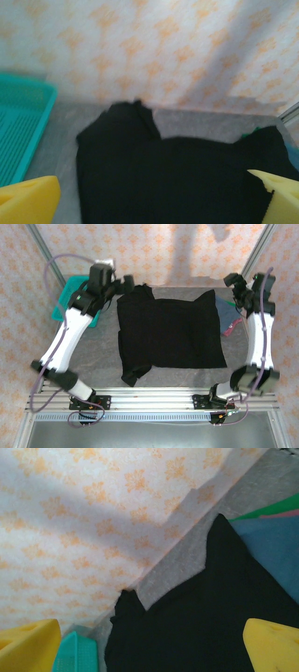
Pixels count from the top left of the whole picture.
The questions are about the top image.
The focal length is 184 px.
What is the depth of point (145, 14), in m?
0.39
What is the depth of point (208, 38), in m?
0.45
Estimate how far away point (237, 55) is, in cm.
50.2
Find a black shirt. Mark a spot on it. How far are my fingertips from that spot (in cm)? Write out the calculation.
Where the fingertips would meet: pixel (149, 180), depth ≈ 9.4 cm
Black shirt: pixel (177, 177), depth ≈ 49.4 cm
Ahead = object depth - fingertip depth = 49.4 - 9.4 = 40.0 cm
Right of the fingertips ≈ 8.1 cm
Down from the fingertips ≈ 14.1 cm
Total distance = √(ahead² + right² + down²) = √(40.0² + 8.1² + 14.1²) = 43.2 cm
